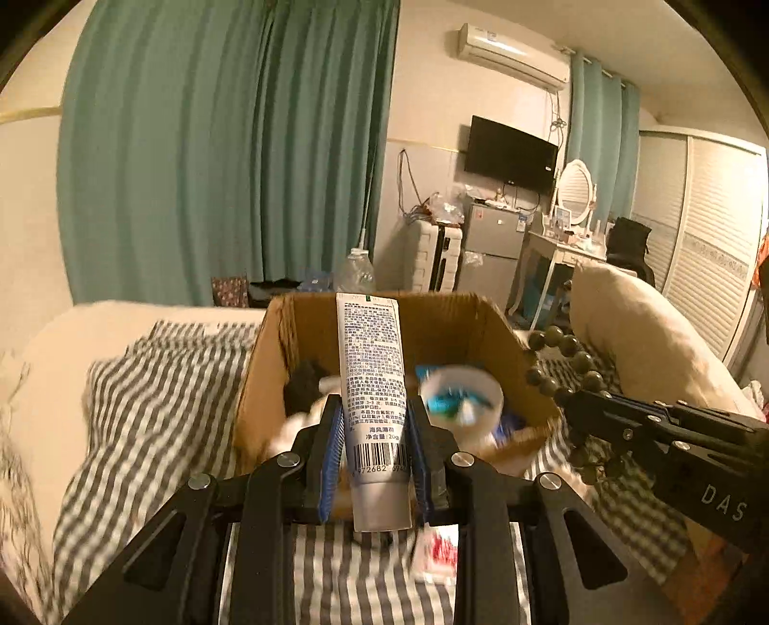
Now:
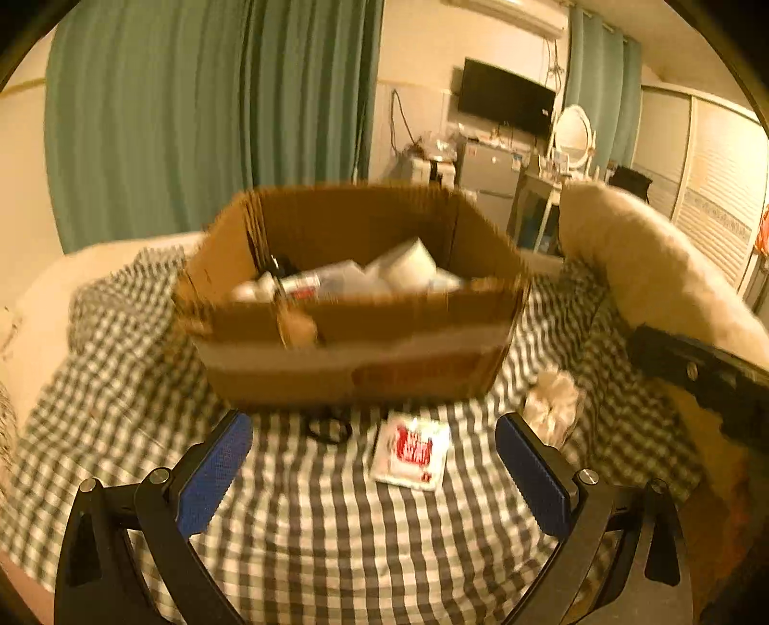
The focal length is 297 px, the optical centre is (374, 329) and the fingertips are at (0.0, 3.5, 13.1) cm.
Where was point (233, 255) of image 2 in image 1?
[270, 368]
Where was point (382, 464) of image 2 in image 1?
[420, 564]
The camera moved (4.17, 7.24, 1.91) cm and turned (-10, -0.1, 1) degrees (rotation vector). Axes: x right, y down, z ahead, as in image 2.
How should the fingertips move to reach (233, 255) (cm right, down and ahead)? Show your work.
In image 1: (270, 368)
Lens distortion: too large to triangulate
Estimated depth ≈ 28.8 cm
Right of the camera ≈ -15.2 cm
Down from the camera ≈ -8.0 cm
Offset = (right, down, depth) − fingertips = (-15.2, -8.0, 28.8) − (0.0, 3.5, 13.1) = (-15.2, -11.5, 15.7) cm
Would the fingertips close on that exact spot? no
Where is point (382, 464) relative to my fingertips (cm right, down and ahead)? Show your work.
In image 1: (420, 564)
Lens distortion: too large to triangulate
Estimated depth ≈ 23.3 cm
Right of the camera ≈ 0.7 cm
Down from the camera ≈ 11.4 cm
Offset = (right, down, depth) − fingertips = (0.7, 11.4, 23.3) − (0.0, 3.5, 13.1) = (0.7, 7.9, 10.2) cm
Would the fingertips close on that exact spot? no
